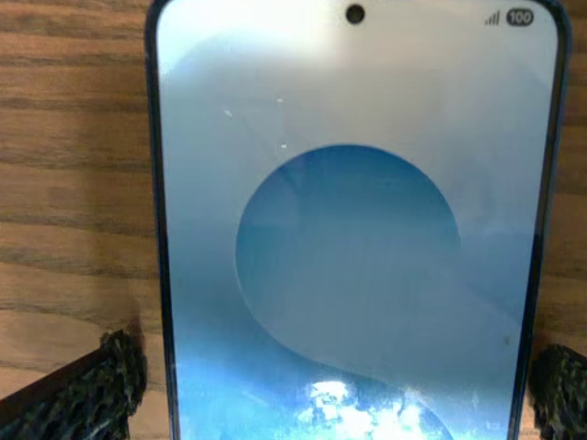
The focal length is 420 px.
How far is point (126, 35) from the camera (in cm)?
8.1
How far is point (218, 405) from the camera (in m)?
0.09
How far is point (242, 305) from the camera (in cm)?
8.7
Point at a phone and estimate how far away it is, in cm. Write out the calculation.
Position in the image: (357, 102)
Edges: (158, 220), (546, 220)
Apparent size = 546 - 158 = 388 px
Physical size: about 7.8 cm
Distance from the camera = focal length * physical size / apparent size = 420 * 7.8 / 388 = 8.4 cm
